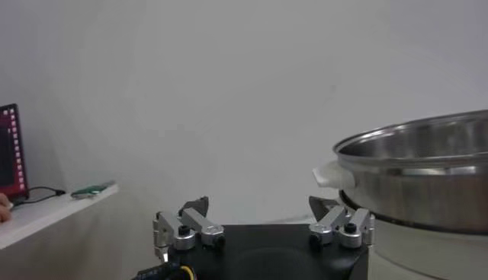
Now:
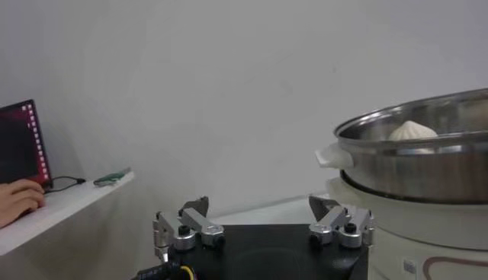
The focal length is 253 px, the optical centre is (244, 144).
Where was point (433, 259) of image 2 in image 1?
out of view
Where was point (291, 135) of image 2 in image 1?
[287, 151]
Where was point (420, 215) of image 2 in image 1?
[431, 246]
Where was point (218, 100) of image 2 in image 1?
[212, 113]
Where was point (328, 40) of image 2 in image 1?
[327, 56]
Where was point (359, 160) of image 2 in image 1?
[361, 179]
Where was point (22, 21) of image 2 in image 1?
[14, 24]
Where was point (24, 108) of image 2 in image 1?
[5, 112]
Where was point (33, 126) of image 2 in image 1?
[14, 132]
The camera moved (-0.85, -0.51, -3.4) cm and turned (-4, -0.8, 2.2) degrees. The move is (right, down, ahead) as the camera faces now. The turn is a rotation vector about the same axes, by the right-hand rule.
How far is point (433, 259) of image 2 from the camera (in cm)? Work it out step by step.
Match in image 1: out of view, so can't triangulate
Estimated depth ≈ 28.6 cm
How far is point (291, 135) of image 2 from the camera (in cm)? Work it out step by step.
Match in image 1: (287, 151)
Lens distortion: small
Without the rotation = (287, 151) rotated by (4, 0.8, -2.2) degrees = (291, 132)
Disparity in y = 132 - 135 = -3 px, too small to triangulate
Estimated depth ≈ 70.3 cm
